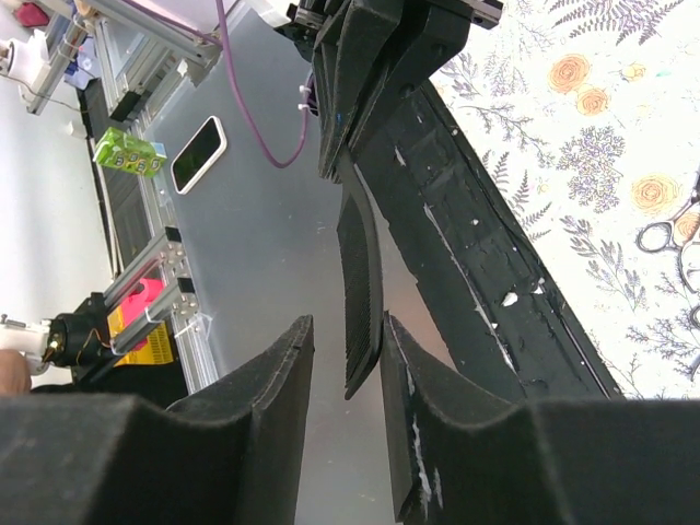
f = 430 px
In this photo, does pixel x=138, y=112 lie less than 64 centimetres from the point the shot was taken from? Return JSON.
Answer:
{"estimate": false}
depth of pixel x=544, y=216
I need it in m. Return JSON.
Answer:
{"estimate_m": 0.426}
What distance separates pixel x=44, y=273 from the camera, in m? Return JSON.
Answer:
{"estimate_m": 2.029}
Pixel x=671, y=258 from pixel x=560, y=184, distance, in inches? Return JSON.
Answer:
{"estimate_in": 4.5}
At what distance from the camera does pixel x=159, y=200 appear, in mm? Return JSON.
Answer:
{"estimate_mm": 852}
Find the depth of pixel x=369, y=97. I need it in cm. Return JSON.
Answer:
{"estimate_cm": 23.3}
